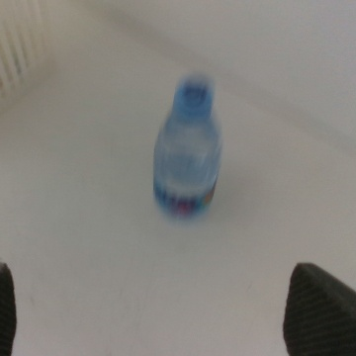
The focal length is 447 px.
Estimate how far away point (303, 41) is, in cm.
48.6
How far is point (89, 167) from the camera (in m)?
0.534
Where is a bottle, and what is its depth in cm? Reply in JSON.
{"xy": [186, 159], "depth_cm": 40.0}
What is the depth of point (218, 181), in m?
0.540
